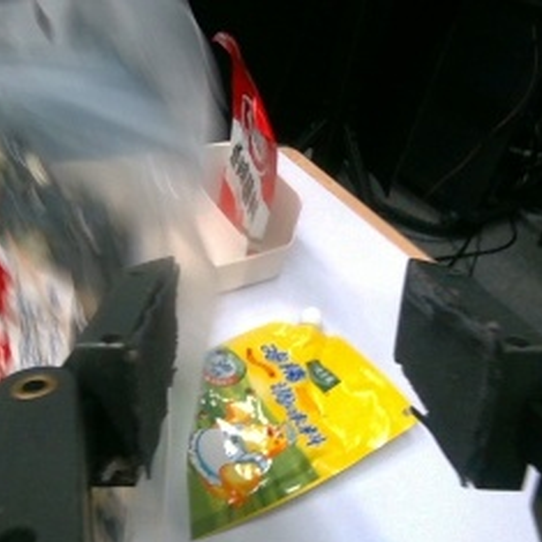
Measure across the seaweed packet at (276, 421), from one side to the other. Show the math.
Physical span ~ 14.2 cm
Edge pixels: (235, 337), (310, 488)
Apparent span = sqrt((310 - 235)**2 + (488 - 337)**2) = 169 px
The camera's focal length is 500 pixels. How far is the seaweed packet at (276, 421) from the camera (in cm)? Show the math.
Distance from the camera = focal length * physical span / apparent span = 500 * 14.2 / 169 = 42.0 cm
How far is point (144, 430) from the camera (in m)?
0.076
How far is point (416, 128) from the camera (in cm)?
150.8
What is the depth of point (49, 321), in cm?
14.3
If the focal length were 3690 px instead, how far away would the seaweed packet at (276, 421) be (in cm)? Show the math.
Distance from the camera = focal length * physical span / apparent span = 3690 * 14.2 / 169 = 310.0 cm
